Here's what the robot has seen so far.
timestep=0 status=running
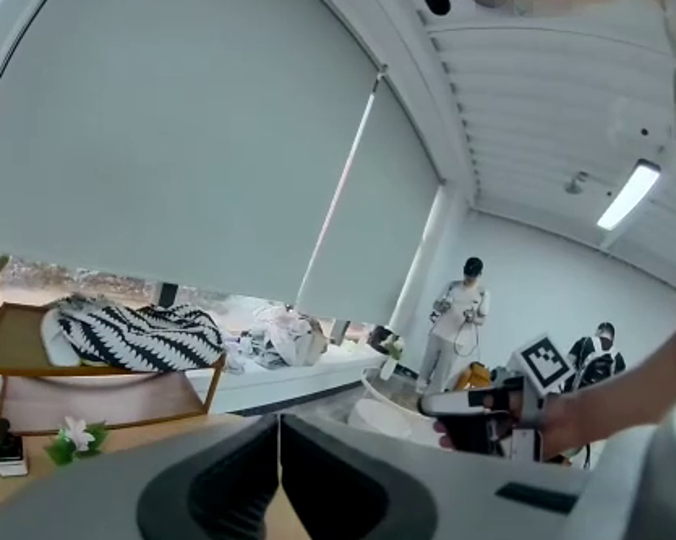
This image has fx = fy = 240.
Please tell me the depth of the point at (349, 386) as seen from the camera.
About 227 centimeters

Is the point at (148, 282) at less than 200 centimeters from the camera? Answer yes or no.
Yes

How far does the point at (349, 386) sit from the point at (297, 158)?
About 204 centimeters

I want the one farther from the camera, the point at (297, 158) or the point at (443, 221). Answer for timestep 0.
The point at (443, 221)

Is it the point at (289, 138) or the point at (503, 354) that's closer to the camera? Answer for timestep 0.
The point at (289, 138)

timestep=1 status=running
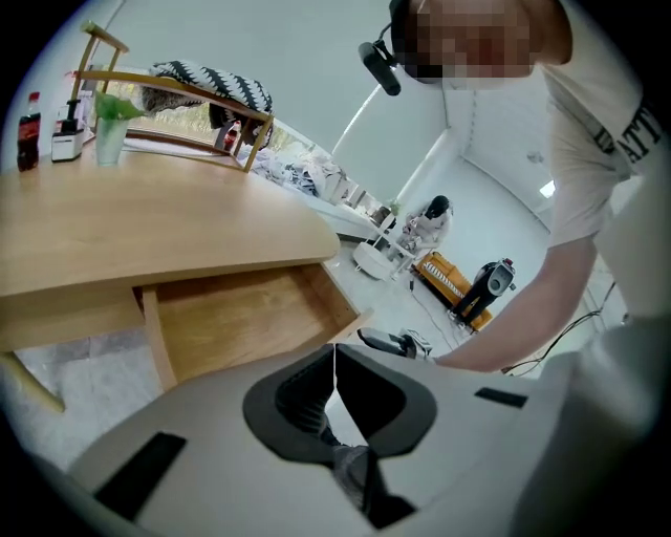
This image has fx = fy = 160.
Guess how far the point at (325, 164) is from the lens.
About 114 centimeters

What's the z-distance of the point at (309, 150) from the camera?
About 115 centimeters

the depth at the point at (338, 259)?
About 152 centimeters

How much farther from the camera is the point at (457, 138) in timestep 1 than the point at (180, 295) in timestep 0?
64 centimeters

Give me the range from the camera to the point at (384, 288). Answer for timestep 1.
About 159 centimeters

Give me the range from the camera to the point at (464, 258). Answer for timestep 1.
About 283 centimeters

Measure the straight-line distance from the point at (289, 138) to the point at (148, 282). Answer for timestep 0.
About 105 centimeters

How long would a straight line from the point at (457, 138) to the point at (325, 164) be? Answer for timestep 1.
About 280 centimeters

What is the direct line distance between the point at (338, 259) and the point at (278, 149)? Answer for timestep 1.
About 115 centimeters

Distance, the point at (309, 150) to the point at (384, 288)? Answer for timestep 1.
About 147 centimeters

